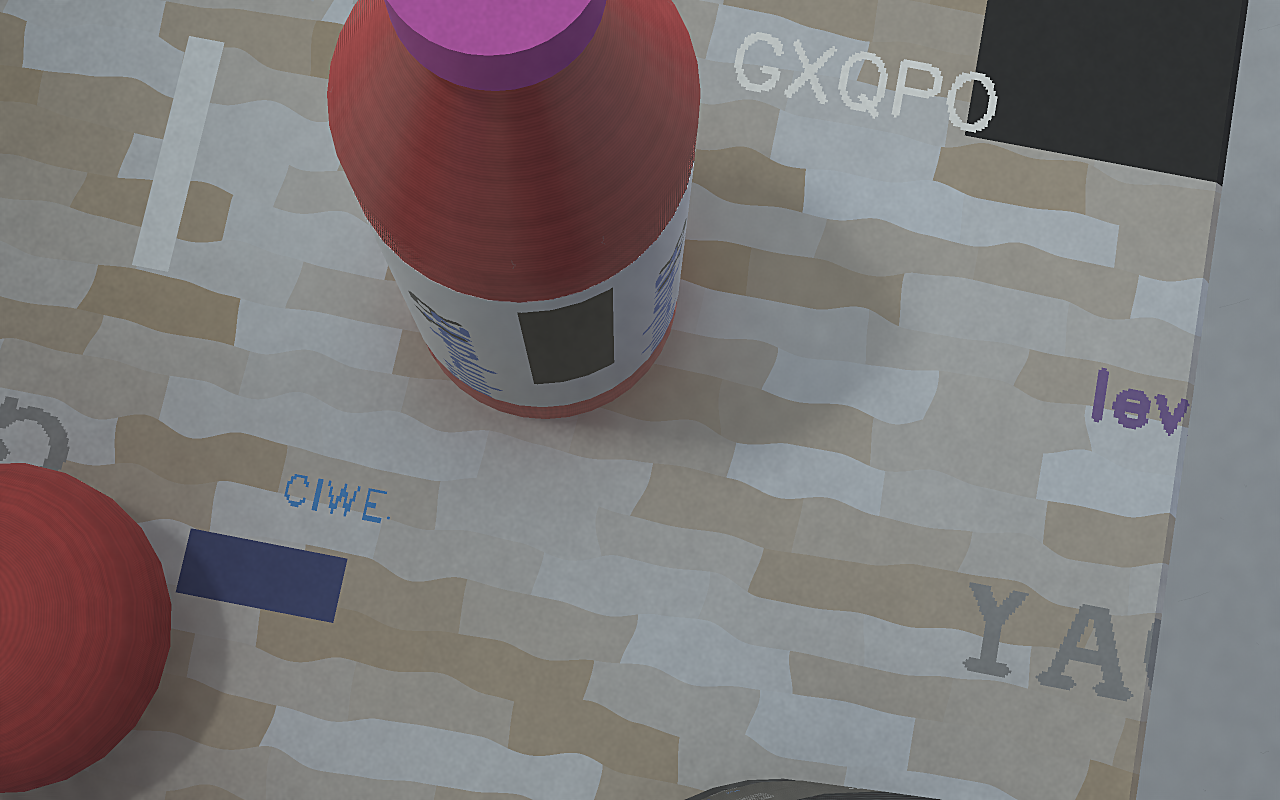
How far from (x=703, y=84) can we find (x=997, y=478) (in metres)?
0.111

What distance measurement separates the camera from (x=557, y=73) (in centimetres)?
26.0

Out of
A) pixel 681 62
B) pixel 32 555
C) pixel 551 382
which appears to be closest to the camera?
pixel 681 62

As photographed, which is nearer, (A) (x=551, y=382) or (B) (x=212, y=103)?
(A) (x=551, y=382)

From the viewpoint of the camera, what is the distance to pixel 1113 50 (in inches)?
17.08

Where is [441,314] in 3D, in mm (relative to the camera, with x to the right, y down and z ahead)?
(-35, -15, 336)

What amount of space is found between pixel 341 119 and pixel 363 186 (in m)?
0.011

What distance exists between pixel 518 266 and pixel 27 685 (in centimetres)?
13.4

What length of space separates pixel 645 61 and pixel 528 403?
0.438ft

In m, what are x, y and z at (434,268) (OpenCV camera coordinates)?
(-0.032, -0.021, 0.300)

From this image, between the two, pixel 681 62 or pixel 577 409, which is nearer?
pixel 681 62

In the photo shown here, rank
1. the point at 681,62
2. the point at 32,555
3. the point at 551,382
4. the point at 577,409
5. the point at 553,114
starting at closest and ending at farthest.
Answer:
the point at 553,114, the point at 681,62, the point at 32,555, the point at 551,382, the point at 577,409

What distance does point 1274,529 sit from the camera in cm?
110.6

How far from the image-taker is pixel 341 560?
1.347 ft

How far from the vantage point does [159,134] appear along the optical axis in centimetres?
42.8

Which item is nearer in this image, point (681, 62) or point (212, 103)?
point (681, 62)

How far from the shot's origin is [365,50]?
0.913 feet

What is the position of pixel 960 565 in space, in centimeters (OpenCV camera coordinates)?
(7.0, 3.6, 41.2)

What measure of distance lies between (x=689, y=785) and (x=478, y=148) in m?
0.181

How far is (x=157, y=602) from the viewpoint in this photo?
0.373 metres

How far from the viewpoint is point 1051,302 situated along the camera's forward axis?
0.423 meters

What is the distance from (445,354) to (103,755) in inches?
4.10

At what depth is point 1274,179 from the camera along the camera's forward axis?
3.759 feet
